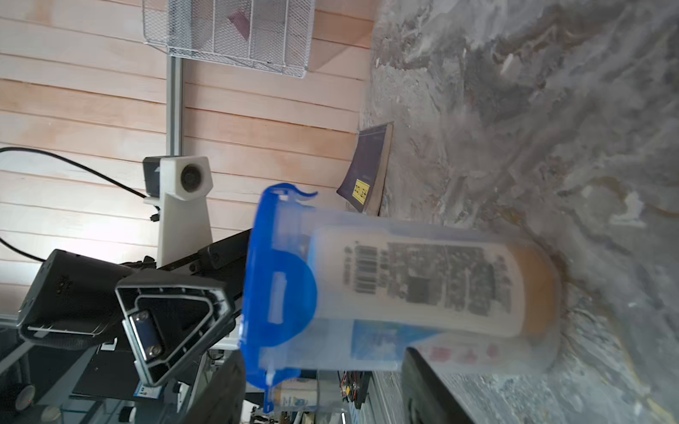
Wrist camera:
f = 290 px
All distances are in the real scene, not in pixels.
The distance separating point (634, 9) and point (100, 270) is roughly 343mm.
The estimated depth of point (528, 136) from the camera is 167mm.
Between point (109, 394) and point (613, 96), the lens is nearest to point (613, 96).
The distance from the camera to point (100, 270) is 216mm.
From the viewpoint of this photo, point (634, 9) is 118mm away.
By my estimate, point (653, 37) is 112mm from the camera.
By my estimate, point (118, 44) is 598mm from the camera.
